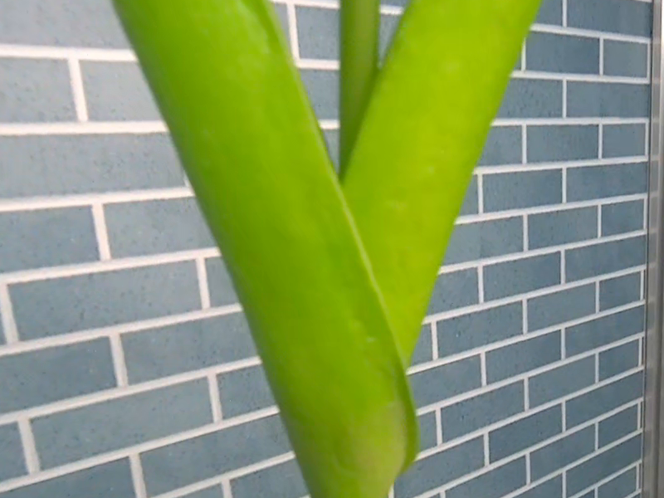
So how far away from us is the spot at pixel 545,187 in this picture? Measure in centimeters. 58.2 cm
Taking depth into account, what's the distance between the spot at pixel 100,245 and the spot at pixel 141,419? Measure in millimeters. 116 mm
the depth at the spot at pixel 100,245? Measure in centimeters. 37.5 cm
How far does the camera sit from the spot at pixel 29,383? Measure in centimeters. 35.6 cm
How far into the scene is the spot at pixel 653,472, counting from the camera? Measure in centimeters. 69.4 cm
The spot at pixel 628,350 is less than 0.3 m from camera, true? no
